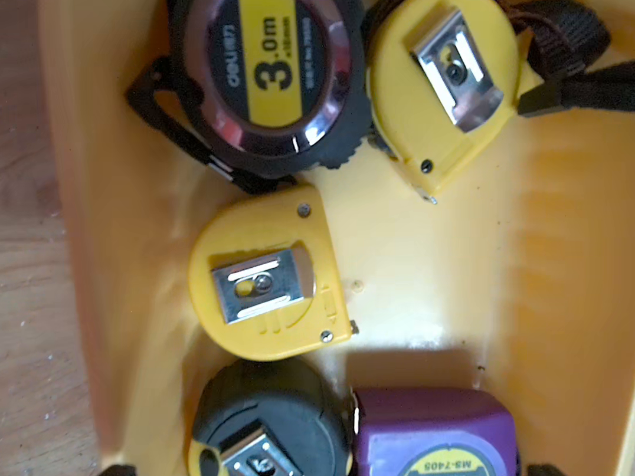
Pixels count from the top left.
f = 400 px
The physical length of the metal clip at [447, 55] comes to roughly 0.034 metres.
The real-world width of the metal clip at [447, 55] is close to 0.018 metres.
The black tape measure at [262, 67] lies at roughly 0.110 metres from the camera.
